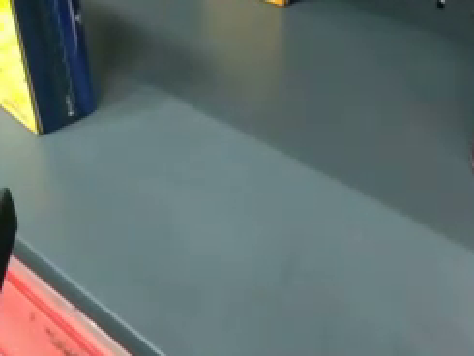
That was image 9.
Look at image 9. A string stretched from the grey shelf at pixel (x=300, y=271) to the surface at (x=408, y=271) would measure 4.7 cm.
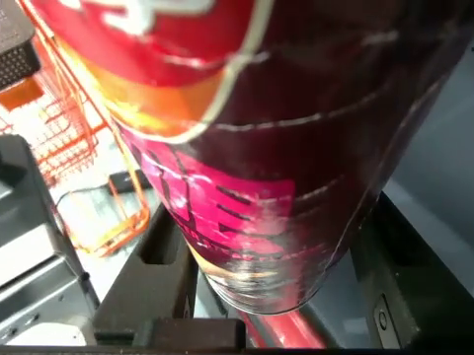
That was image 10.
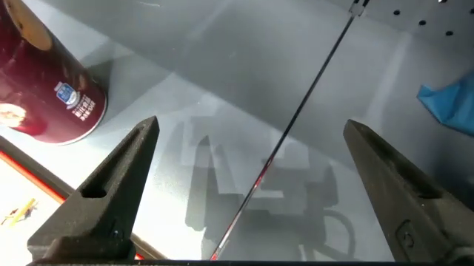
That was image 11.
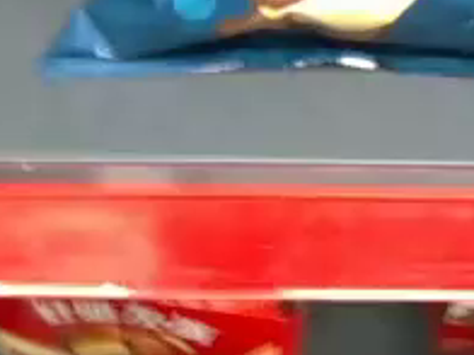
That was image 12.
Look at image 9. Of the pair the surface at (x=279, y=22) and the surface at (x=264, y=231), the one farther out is the surface at (x=279, y=22).
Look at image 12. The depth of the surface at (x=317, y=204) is 27.5 cm.
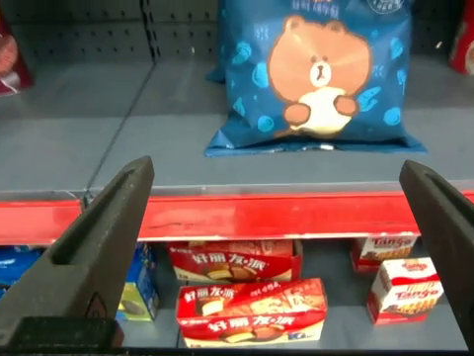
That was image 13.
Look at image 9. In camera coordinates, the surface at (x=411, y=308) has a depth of 25.7 cm.
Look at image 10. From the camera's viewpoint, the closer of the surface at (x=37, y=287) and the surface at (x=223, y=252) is the surface at (x=223, y=252).
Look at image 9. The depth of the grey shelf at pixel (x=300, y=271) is 27.0 cm.
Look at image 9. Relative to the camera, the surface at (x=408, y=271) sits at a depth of 27.2 cm.
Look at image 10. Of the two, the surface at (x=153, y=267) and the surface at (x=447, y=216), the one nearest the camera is the surface at (x=153, y=267).
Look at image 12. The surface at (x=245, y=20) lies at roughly 29.2 cm from the camera.
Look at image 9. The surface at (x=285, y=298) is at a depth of 25.9 cm.
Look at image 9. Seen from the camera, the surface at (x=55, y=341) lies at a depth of 25.7 cm.
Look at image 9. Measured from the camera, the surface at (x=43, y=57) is 31.3 cm away.
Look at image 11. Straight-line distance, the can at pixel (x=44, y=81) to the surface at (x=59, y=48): 2.7 cm.
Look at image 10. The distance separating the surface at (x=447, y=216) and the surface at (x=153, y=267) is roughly 26.2 cm.
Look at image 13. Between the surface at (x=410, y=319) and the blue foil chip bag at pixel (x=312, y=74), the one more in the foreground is the blue foil chip bag at pixel (x=312, y=74).
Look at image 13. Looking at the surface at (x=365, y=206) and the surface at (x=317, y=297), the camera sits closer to the surface at (x=365, y=206).
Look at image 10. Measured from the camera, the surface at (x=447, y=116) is 31.3 cm away.
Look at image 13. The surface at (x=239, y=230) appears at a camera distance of 29.8 cm.
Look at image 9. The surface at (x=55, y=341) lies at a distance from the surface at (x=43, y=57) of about 14.0 cm.
